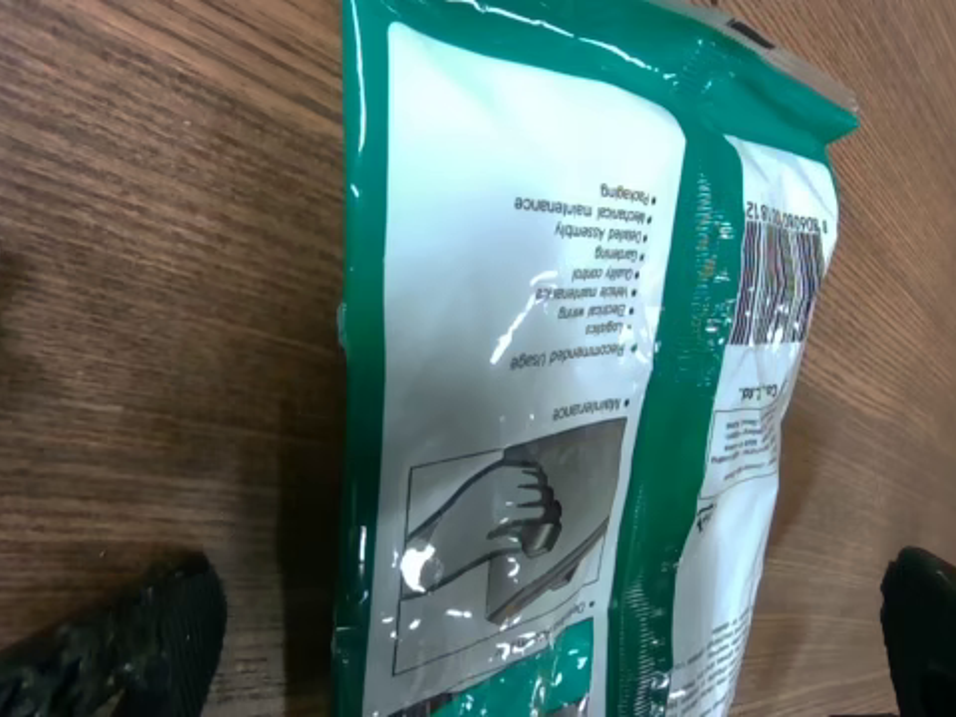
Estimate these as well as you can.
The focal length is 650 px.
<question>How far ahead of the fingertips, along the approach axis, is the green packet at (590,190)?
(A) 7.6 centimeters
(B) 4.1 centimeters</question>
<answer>B</answer>
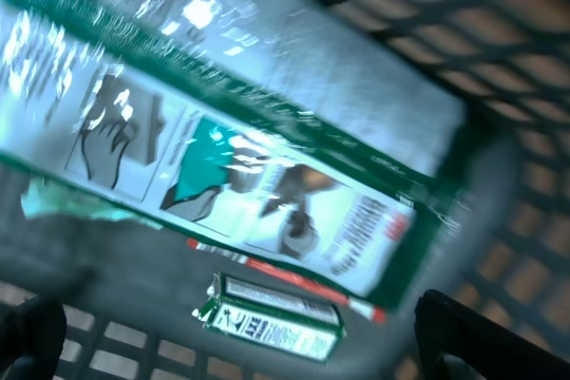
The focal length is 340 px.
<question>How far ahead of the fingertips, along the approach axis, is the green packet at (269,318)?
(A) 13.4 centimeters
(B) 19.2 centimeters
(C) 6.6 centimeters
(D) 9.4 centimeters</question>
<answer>D</answer>
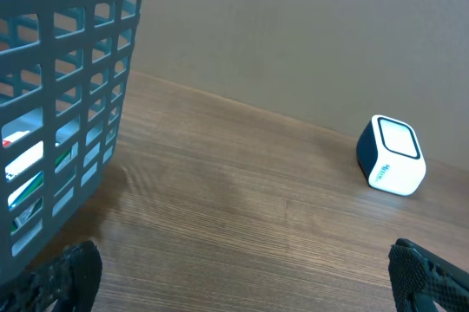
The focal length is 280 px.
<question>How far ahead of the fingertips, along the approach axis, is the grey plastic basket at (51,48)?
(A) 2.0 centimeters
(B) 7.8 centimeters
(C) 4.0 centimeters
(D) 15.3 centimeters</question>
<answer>B</answer>
